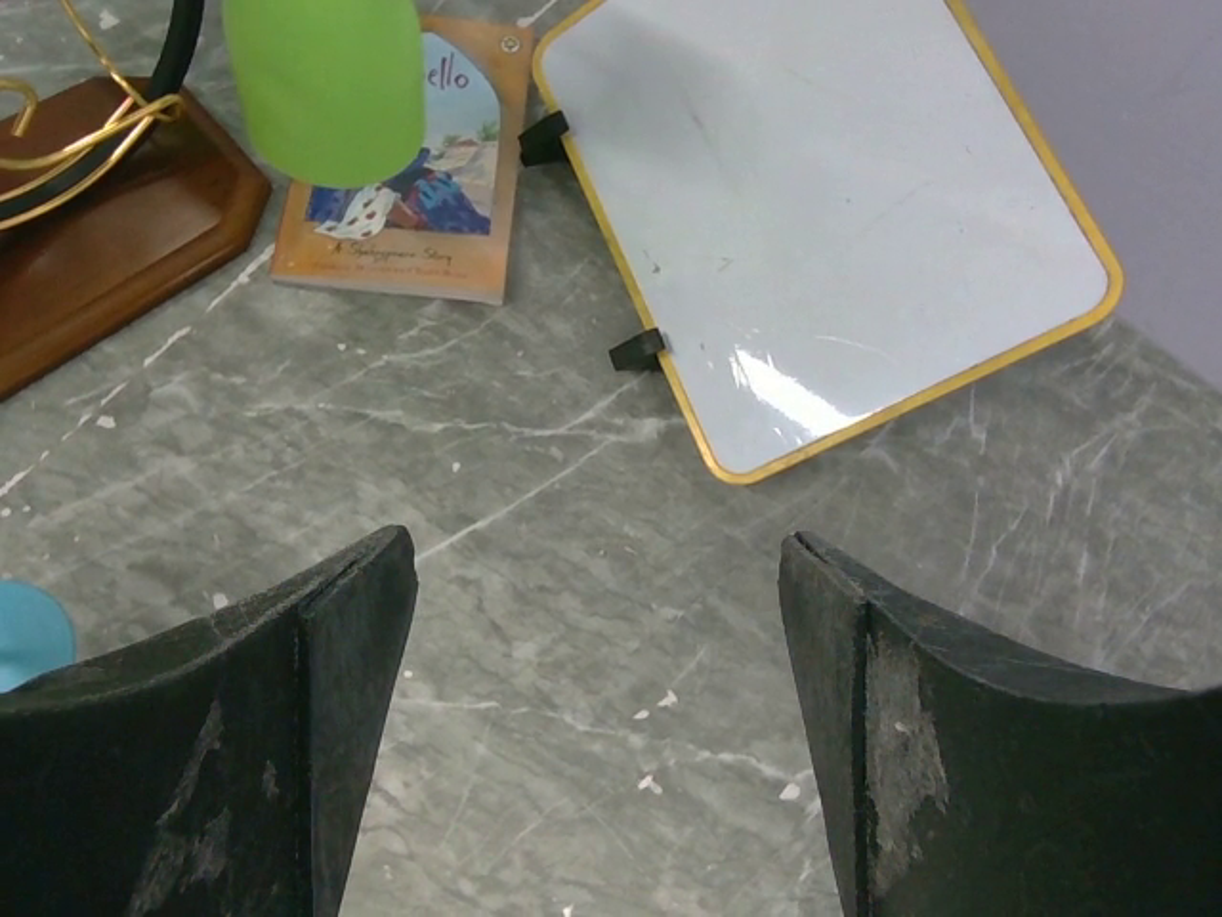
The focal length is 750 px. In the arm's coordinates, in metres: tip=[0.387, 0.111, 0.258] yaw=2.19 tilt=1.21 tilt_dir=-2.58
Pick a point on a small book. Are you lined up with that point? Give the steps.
Small book: at (426, 230)
Where the gripper would land, going straight down: (545, 637)
Offset right in the picture: about -0.078 m
Offset up in the picture: about 0.225 m
Picture right, in the arm's axes = (cos(yaw), sin(yaw)) = (cos(2.19), sin(2.19)) = (-0.580, 0.814)
Picture up, in the arm's axes = (-sin(yaw), cos(yaw)) = (-0.814, -0.580)
Move = offset right * picture right + offset up * picture up = -0.078 * (-0.580, 0.814) + 0.225 * (-0.814, -0.580) = (-0.138, -0.194) m
Goal = tip + move = (0.387, 0.111) + (-0.138, -0.194) = (0.249, -0.083) m
Length of the move = sqrt((-0.138)^2 + (-0.194)^2) = 0.238 m
Lined up (within 0.02 m)? 0.238 >= 0.02, so no
